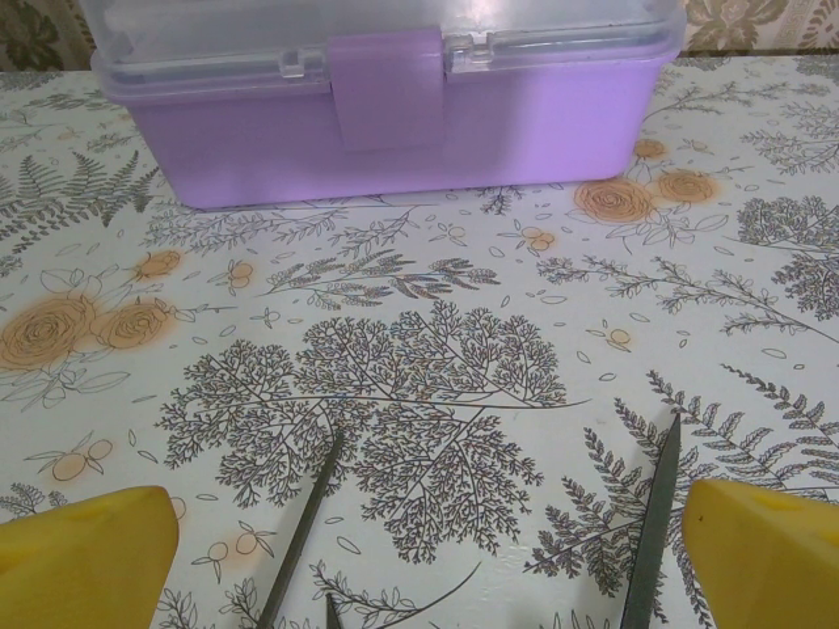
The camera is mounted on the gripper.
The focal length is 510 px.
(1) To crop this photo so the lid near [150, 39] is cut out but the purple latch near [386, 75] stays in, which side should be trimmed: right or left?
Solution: Left
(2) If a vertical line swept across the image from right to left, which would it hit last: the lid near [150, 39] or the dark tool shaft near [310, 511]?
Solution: The lid
